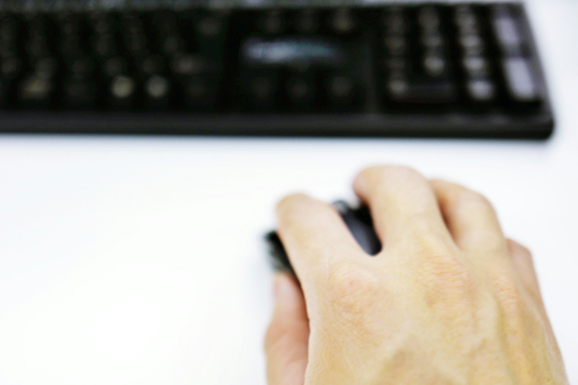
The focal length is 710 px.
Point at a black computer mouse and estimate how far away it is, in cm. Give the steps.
Pixel: (352, 223)
Opposite edges: (269, 254), (373, 222)
Apparent size = √((373 - 269)² + (254 - 222)²) = 109 px
Actual size ≈ 4.8 cm
Depth = focal length × actual size / apparent size = 710 × 4.8 / 109 = 31.3 cm
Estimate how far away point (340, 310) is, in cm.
27.3
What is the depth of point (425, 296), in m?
0.276
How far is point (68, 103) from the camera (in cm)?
36.7
